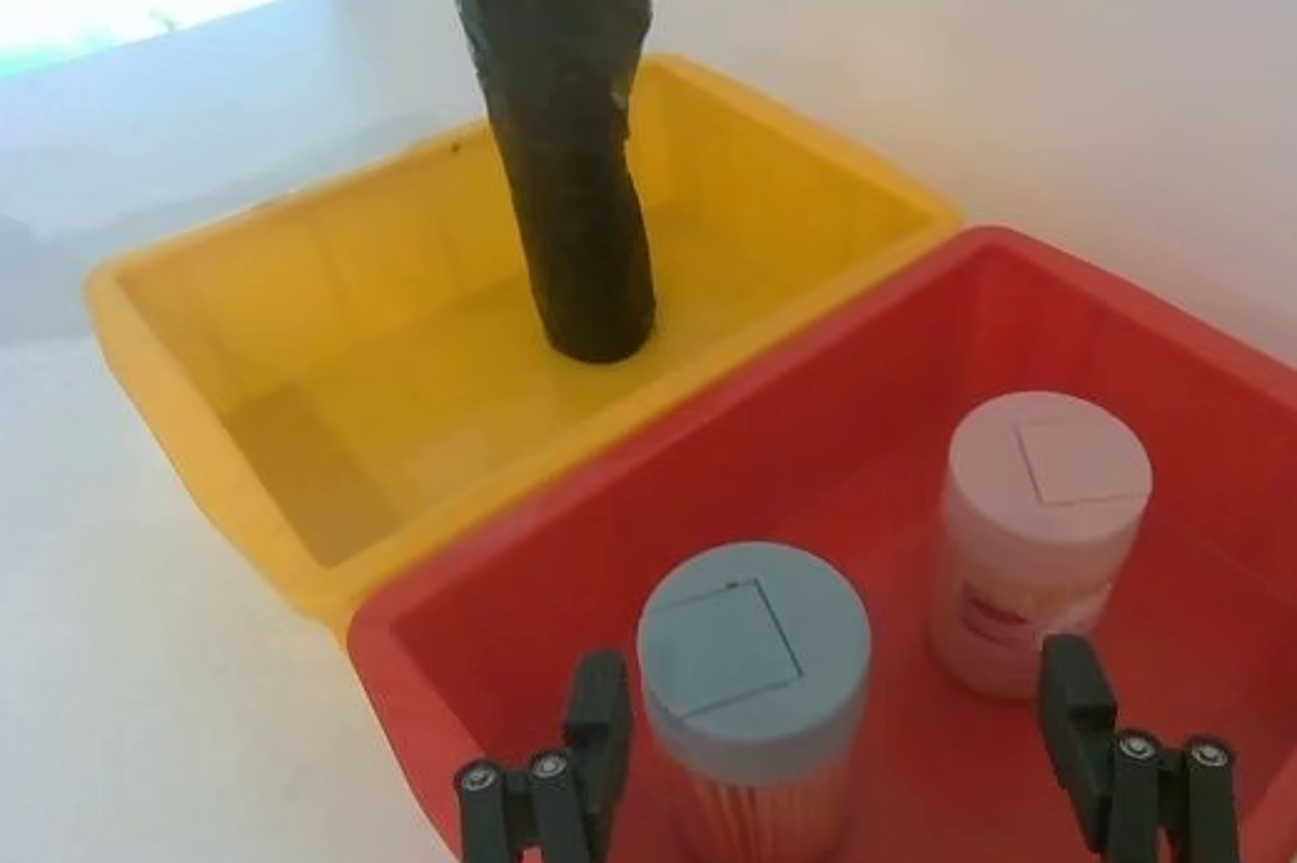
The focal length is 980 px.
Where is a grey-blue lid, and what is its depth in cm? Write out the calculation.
Position in the image: (752, 627)
Edges: (754, 542), (754, 784)
Size in the image = 784 - 542 = 242 px
Real size ~ 5.0 cm
Distance from the camera = focal length * real size / size in the image = 980 * 5.0 / 242 = 20.2 cm
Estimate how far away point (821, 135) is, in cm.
38.4
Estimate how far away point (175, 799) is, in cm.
27.4
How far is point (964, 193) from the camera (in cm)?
42.5
